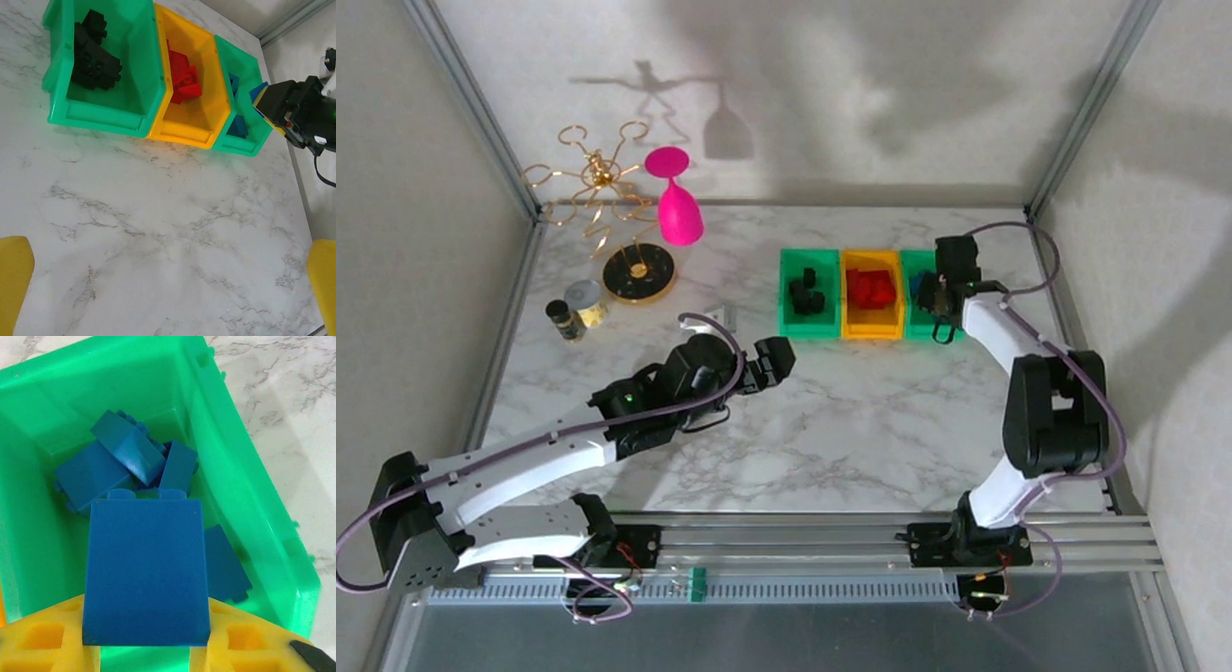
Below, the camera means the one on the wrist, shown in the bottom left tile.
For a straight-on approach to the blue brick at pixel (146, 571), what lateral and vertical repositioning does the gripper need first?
right 0 millimetres / up 26 millimetres
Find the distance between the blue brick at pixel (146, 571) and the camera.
72 millimetres
